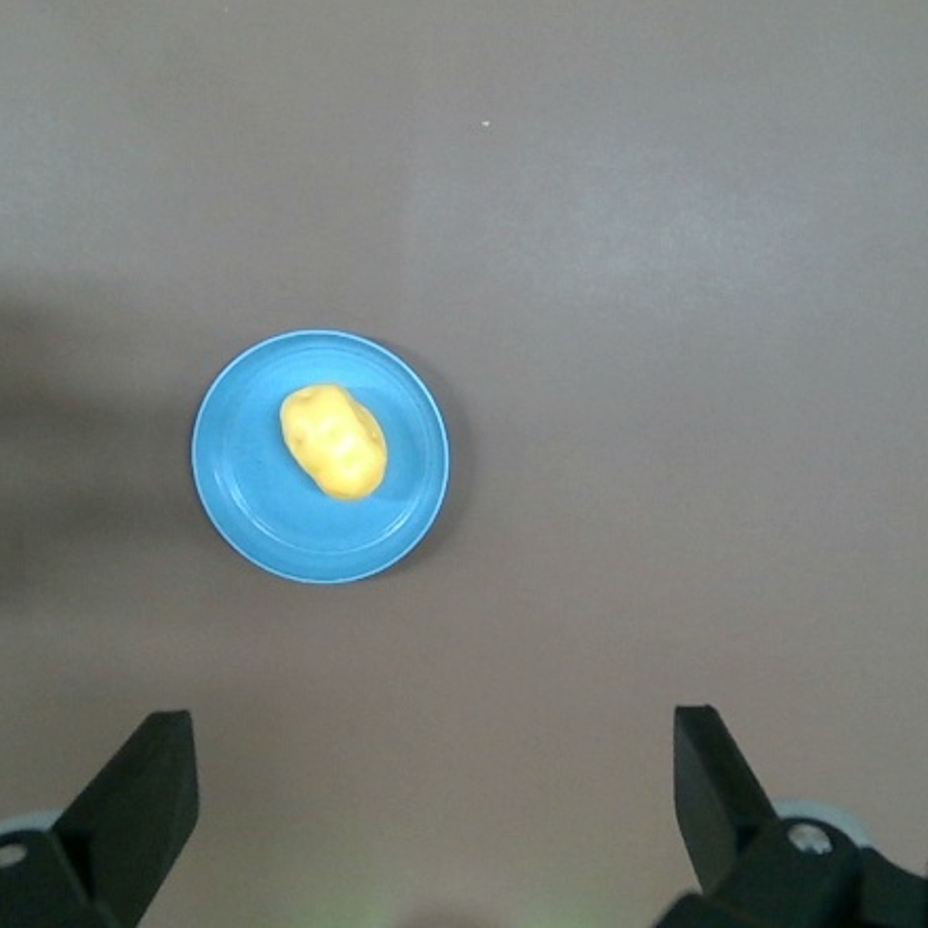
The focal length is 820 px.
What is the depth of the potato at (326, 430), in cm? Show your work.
Physical span ≈ 9.5 cm
Endpoints: (293, 392), (377, 486)
Apparent span = √((377 − 293)² + (486 − 392)²) = 126 px
Depth = focal length × physical span / apparent span = 820 × 9.5 / 126 = 61.8 cm
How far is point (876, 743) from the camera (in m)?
0.679
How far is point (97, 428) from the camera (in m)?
0.645
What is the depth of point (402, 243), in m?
0.621
